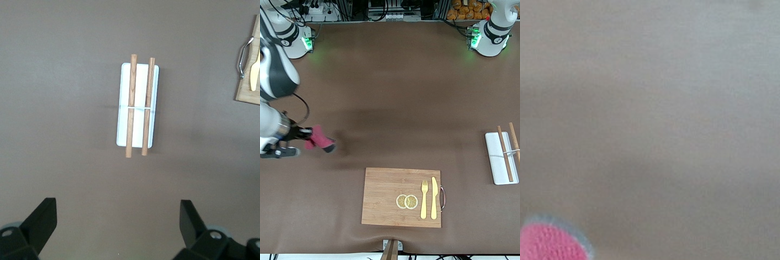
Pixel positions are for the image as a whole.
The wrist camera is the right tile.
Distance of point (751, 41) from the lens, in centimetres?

37.4 centimetres

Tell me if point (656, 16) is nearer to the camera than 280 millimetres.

no

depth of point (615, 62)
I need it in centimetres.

36.9 centimetres

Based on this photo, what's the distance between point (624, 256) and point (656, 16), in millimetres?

190 millimetres

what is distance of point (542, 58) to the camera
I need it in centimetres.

36.4 centimetres

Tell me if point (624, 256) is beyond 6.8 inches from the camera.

yes

